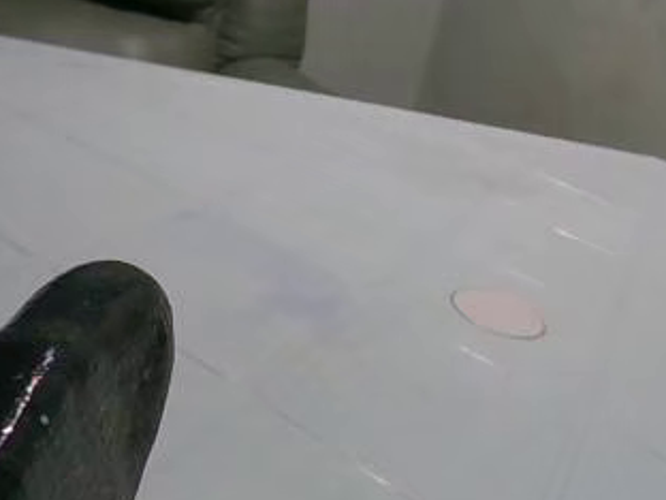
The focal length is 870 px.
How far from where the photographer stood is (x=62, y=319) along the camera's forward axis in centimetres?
8.4

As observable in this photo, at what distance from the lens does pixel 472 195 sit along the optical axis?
61.0cm

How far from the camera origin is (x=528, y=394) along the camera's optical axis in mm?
365

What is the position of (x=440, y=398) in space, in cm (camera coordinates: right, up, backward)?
(4.4, -6.0, -34.5)

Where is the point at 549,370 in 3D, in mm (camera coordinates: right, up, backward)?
(100, -56, -391)

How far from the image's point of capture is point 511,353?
1.303ft

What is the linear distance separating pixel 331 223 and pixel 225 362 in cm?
17.7

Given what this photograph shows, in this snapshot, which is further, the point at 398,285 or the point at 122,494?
the point at 398,285

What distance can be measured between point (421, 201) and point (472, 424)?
25.7 cm

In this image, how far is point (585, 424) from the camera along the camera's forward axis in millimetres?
355

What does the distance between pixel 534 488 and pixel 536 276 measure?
0.686 feet

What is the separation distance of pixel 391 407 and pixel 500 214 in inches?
11.18

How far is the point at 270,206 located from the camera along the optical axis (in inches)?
19.36

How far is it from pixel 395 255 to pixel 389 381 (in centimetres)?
13.4

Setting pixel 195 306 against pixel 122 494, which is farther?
pixel 195 306

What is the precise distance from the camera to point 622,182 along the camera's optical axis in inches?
29.33

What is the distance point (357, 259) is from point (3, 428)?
38.7 centimetres

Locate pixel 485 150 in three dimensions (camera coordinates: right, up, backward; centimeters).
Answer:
(13.1, 8.4, -72.7)

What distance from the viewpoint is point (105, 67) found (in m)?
0.70

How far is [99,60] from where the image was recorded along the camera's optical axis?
2.305 ft
